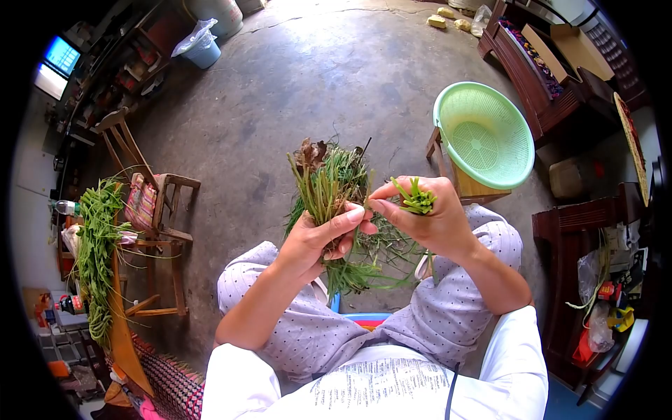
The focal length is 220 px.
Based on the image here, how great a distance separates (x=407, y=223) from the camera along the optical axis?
20.4 cm

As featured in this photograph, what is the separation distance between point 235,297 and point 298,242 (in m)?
0.200

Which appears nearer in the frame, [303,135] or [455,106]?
[455,106]

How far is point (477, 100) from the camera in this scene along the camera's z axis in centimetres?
50.6

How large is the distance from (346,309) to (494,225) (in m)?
0.663

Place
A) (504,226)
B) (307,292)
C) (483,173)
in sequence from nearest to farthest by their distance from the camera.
1. (504,226)
2. (307,292)
3. (483,173)

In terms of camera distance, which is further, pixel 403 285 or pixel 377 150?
pixel 377 150

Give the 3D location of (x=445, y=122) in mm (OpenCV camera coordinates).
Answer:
(317, -263, 549)

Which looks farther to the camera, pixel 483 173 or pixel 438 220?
pixel 483 173

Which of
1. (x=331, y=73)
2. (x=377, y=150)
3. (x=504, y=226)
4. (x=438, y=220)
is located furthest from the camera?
(x=331, y=73)

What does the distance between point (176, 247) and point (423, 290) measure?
116.1 centimetres

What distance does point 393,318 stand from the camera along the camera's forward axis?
0.492 meters

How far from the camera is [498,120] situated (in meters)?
0.506

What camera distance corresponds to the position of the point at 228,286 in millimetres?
329

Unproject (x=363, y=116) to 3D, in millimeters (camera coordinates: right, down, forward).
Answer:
(114, -428, 908)

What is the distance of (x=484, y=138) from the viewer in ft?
1.776

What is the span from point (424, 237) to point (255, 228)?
33.73 inches

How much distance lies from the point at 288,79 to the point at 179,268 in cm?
118.3

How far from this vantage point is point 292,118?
0.957 meters

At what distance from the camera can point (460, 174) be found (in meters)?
0.536

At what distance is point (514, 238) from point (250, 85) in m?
1.368

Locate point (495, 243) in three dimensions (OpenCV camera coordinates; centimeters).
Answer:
(27.9, 5.9, 30.5)

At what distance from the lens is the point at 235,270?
352mm
